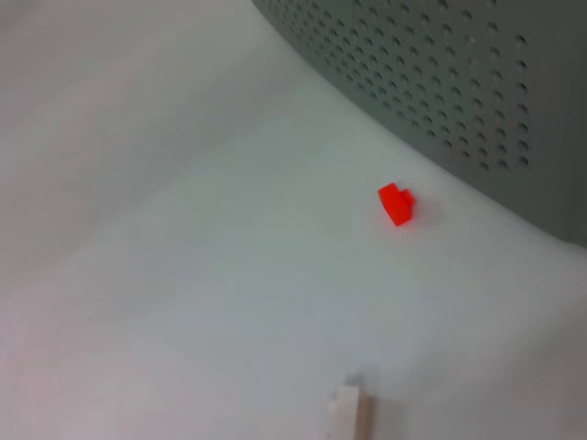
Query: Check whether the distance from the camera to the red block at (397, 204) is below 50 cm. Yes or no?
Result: Yes
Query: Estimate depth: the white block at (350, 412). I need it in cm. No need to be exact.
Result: 24
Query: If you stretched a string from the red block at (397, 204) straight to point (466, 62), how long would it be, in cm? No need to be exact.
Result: 10
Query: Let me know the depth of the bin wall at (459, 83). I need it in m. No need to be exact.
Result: 0.21
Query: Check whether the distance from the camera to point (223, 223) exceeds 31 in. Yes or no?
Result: No
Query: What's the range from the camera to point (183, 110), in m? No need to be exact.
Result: 0.39
